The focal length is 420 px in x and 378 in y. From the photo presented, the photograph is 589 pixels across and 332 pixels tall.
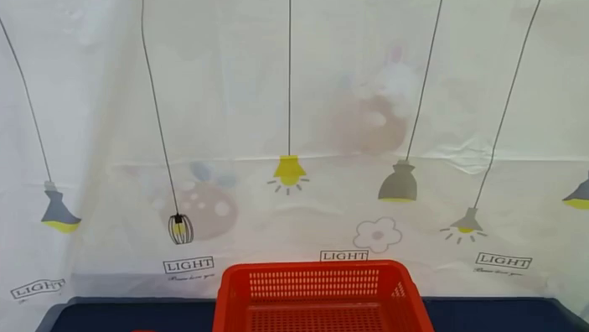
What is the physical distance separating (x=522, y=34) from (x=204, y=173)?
48.8 cm

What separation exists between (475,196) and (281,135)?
1.120 ft

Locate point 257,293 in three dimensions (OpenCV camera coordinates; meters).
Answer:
(-0.074, 0.277, 0.796)

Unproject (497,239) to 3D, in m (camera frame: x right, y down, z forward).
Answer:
(0.363, 0.147, 0.758)

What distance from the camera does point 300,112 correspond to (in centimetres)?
63.4

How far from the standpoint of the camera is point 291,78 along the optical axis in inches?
23.85

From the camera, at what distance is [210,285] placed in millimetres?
787

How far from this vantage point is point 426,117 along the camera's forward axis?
0.643m

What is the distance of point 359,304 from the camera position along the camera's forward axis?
2.621 feet

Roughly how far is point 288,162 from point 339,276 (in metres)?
0.291

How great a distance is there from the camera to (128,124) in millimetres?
620

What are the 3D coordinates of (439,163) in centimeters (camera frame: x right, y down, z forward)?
(22.8, -0.2, 68.2)

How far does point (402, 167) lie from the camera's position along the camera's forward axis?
69.9cm

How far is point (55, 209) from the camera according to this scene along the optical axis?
2.111 feet

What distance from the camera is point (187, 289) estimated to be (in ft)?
2.585
